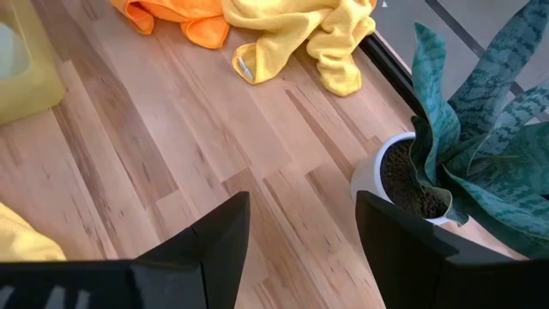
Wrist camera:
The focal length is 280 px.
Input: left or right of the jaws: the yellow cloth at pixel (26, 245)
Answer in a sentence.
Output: The lateral correction needed for the yellow cloth at pixel (26, 245) is to the left.
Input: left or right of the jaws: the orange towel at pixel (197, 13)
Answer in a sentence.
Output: The lateral correction needed for the orange towel at pixel (197, 13) is to the left.
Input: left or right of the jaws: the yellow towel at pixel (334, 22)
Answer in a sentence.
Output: The lateral correction needed for the yellow towel at pixel (334, 22) is to the right.
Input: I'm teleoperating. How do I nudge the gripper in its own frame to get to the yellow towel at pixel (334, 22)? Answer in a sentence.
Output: In the end effector's frame, the offset from the fingertips to the yellow towel at pixel (334, 22) is 6.1 cm right, 9.1 cm up and 30.7 cm forward.
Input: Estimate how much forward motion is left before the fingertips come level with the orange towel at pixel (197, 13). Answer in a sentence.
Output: For the fingertips to be even with the orange towel at pixel (197, 13), the arm must advance 34.2 cm.
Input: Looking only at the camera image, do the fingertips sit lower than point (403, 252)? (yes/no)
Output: No.
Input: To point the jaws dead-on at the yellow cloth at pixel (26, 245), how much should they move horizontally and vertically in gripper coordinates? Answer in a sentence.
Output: Aligning the claw with the yellow cloth at pixel (26, 245) in the gripper's own frame takes 26.0 cm left and 12.2 cm down.
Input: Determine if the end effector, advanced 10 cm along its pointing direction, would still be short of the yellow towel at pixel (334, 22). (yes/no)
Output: yes
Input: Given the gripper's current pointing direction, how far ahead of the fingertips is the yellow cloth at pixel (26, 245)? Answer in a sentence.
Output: The remaining forward travel before the fingers are even with the yellow cloth at pixel (26, 245) is 12.5 cm.
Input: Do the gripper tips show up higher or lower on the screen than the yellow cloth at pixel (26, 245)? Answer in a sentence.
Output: In the picture, the gripper tips appear higher than the yellow cloth at pixel (26, 245).
